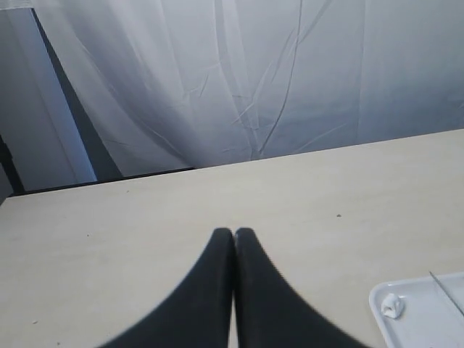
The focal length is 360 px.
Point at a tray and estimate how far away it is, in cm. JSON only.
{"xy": [431, 322], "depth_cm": 39.9}
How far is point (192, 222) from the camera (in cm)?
59.5
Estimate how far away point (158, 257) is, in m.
0.536
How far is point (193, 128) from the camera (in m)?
0.879
